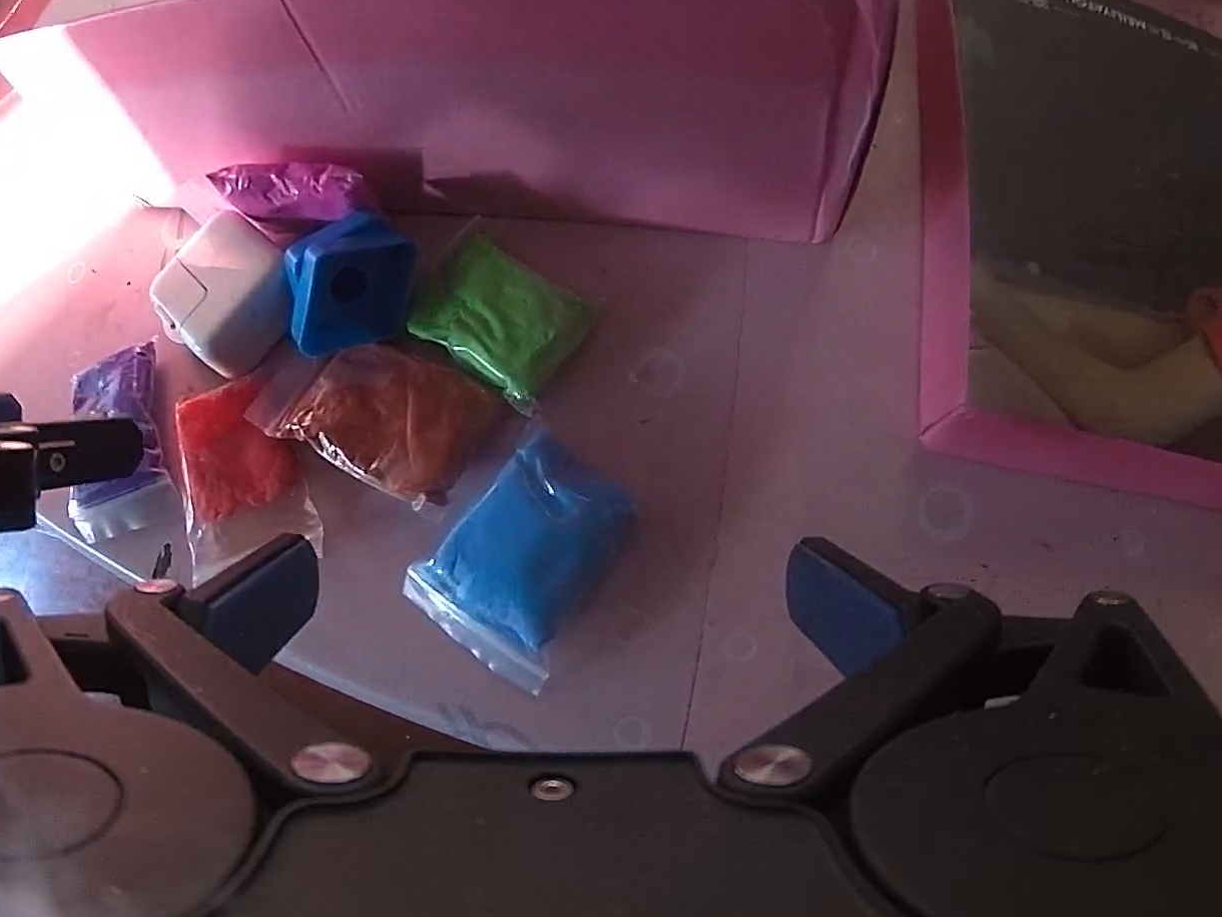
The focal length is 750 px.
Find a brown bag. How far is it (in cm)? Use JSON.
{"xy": [391, 417], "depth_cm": 21.6}
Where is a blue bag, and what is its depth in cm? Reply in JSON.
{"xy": [531, 537], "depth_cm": 19.4}
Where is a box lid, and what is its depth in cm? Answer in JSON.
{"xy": [1142, 206], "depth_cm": 18.5}
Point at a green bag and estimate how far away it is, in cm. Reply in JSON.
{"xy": [501, 317], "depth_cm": 22.1}
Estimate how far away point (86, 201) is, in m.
0.293
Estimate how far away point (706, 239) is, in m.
0.238
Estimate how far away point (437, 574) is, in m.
0.201
